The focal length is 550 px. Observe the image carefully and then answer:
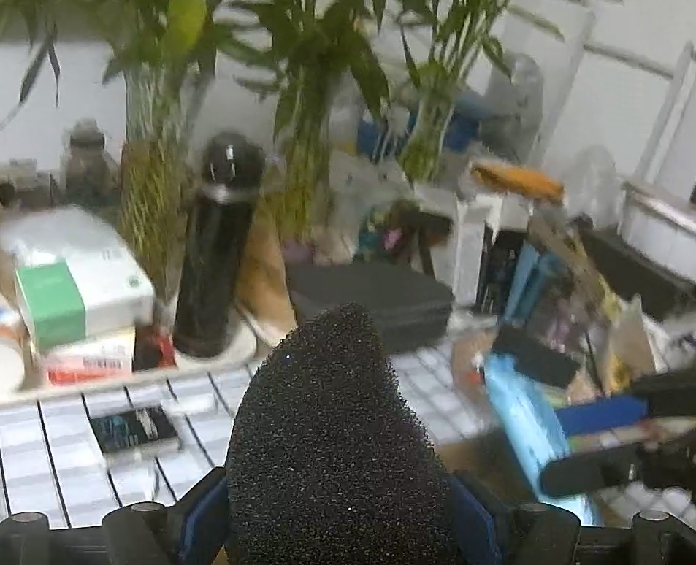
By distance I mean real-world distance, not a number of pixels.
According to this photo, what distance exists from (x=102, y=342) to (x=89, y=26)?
749 millimetres

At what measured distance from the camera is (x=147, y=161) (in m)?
0.589

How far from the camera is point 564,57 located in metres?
1.337

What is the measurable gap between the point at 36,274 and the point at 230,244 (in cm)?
20.4

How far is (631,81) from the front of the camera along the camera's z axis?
1.196m

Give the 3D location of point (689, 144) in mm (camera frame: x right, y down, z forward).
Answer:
(848, -374, 1136)

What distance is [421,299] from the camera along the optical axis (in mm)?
669

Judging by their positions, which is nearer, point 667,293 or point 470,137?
point 667,293

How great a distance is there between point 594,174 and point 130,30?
882 mm

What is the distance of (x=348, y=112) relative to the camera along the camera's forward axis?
4.222ft

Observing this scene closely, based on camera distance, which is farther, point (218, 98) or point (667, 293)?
point (218, 98)

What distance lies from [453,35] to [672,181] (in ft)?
2.467

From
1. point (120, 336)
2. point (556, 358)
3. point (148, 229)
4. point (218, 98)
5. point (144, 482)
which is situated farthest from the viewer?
point (218, 98)

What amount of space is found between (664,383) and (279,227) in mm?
593

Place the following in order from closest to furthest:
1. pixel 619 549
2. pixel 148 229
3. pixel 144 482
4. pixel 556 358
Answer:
1. pixel 619 549
2. pixel 144 482
3. pixel 148 229
4. pixel 556 358

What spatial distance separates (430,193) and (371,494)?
755mm

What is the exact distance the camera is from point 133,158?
590 millimetres

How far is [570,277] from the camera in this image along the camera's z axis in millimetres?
743

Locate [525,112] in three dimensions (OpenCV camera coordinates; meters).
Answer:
(0.498, -0.495, 1.430)

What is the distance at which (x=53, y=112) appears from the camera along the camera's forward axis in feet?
3.065

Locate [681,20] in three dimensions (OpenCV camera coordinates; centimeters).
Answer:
(83.4, -70.0, 106.9)

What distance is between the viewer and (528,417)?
0.714ft

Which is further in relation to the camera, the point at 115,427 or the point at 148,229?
the point at 148,229
